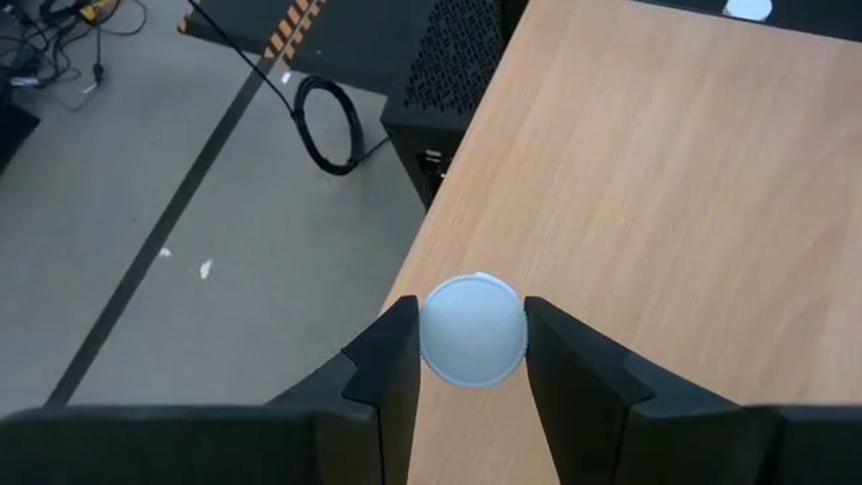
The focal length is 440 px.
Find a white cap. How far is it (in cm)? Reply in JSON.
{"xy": [472, 315], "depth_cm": 10.2}
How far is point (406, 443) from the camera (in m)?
0.075
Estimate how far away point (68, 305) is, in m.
1.438
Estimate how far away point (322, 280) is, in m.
1.282
